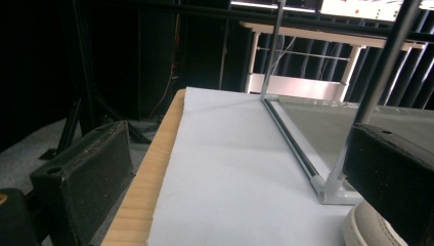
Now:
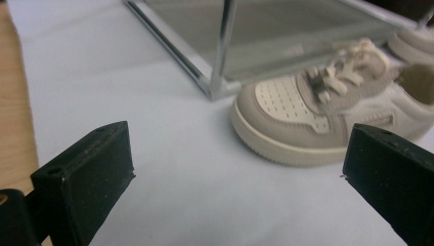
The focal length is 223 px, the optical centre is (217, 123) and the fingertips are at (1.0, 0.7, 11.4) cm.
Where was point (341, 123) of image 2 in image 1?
out of view
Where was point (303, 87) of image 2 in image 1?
out of view
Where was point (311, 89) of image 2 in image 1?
out of view
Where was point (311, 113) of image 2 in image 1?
out of view
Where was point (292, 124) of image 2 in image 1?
out of view
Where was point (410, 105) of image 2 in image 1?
out of view
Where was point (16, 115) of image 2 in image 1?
[159, 160]
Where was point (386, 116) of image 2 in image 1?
out of view
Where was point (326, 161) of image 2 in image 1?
out of view
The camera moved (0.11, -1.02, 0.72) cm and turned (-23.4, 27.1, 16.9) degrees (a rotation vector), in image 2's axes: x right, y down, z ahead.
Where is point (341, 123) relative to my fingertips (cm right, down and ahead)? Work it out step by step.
Match in image 1: out of view, so can't triangulate
Estimated depth ≈ 15.9 cm
Right of the camera = (x − centre x) × depth / focal length = (341 − 217) × 15.9 / 223 = 8.8 cm
Down from the camera = (y − centre y) × depth / focal length = (123 − 123) × 15.9 / 223 = 0.0 cm
From the fingertips = (right, down, depth) − fingertips = (8.8, 0.0, 15.9) − (1.0, 0.7, 11.4) = (7.8, -0.7, 4.5) cm
Between the fingers? no
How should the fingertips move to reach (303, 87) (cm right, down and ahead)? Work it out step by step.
Match in image 1: out of view, so can't triangulate
Estimated depth ≈ 16.7 cm
Right of the camera = (x − centre x) × depth / focal length = (303 − 217) × 16.7 / 223 = 6.4 cm
Down from the camera = (y − centre y) × depth / focal length = (87 − 123) × 16.7 / 223 = -2.7 cm
From the fingertips = (right, down, depth) − fingertips = (6.4, -2.7, 16.7) − (1.0, 0.7, 11.4) = (5.4, -3.4, 5.3) cm
Between the fingers? no
